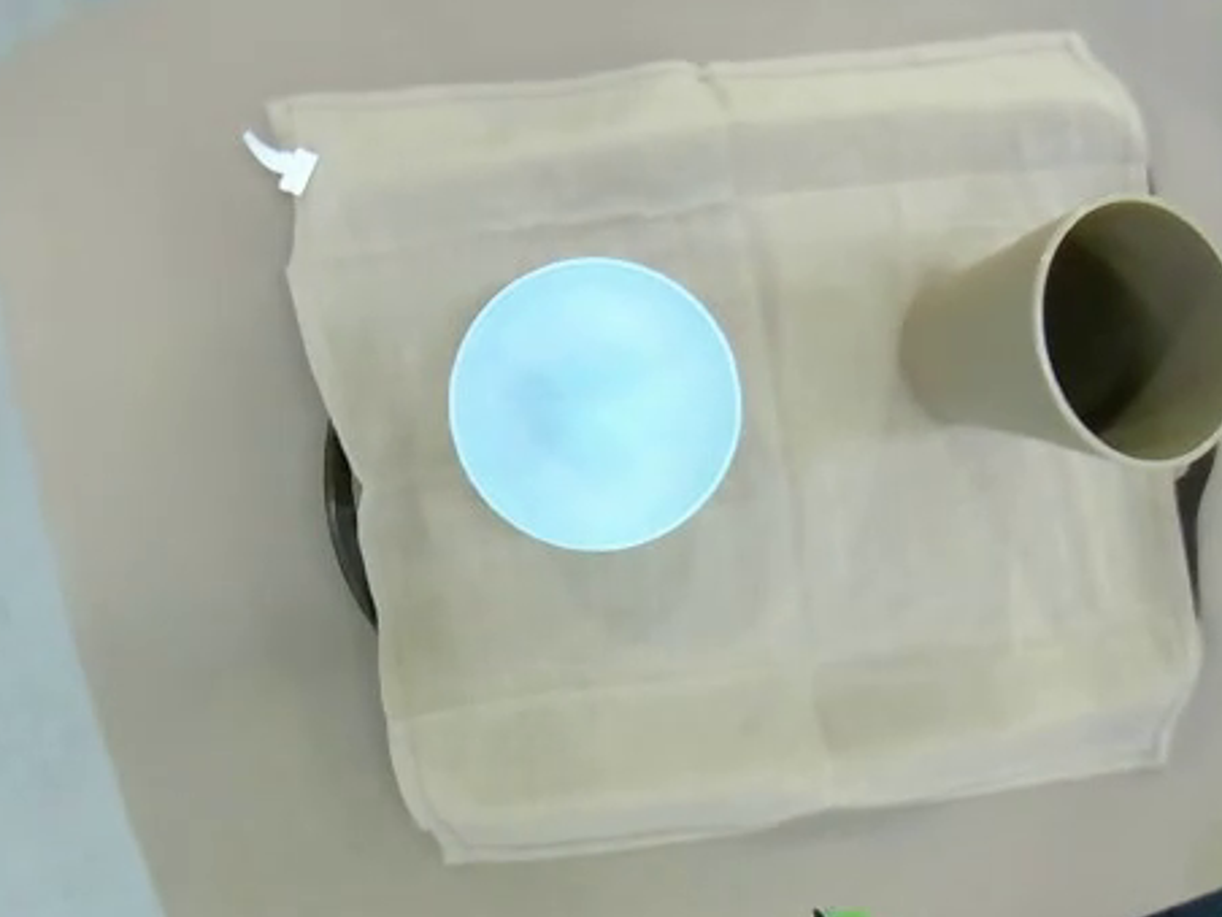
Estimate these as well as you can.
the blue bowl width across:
11.5 cm
